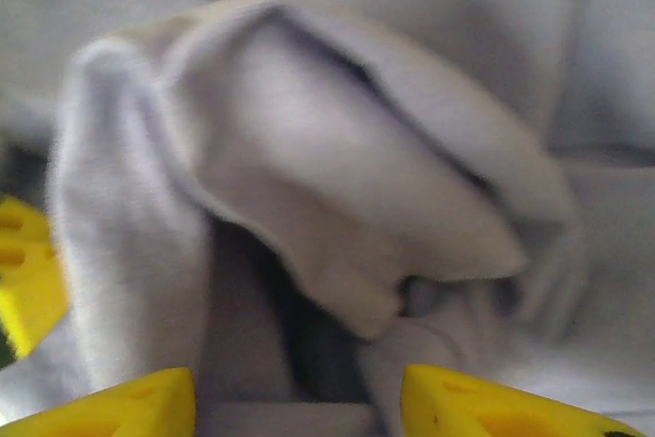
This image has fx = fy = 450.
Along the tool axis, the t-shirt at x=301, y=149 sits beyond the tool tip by 38 millimetres.
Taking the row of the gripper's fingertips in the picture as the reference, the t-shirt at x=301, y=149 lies above it.
